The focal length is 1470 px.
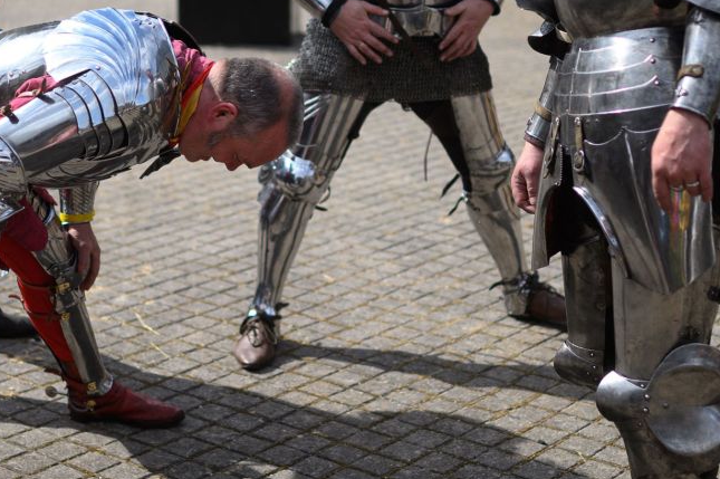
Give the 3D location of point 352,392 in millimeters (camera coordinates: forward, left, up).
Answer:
(4380, 23, -452)

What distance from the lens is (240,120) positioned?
306cm

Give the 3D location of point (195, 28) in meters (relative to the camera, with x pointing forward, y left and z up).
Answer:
(10.79, 1.22, 1.56)

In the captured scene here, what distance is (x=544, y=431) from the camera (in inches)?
161

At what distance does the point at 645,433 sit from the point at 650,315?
245mm

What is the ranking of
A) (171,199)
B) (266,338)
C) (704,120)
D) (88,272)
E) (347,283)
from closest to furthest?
(704,120)
(88,272)
(266,338)
(347,283)
(171,199)

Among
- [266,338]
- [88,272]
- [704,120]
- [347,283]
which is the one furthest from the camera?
[347,283]

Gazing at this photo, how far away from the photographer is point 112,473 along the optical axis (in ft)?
12.6

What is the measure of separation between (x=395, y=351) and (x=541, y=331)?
0.54 metres

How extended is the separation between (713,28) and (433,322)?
240cm

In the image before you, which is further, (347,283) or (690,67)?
(347,283)

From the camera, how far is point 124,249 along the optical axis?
587 centimetres

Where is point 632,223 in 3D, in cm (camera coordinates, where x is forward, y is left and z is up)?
(295, -55, 3)

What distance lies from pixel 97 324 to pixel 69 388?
2.69ft

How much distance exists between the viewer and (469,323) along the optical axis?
500cm

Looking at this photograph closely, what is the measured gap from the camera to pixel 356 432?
4.10 meters

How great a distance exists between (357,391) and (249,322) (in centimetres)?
48

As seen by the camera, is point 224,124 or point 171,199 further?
point 171,199

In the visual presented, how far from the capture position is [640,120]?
2921mm

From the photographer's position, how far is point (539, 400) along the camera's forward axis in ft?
14.2

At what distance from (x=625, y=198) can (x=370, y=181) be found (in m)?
4.13

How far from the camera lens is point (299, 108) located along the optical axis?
3.10 m
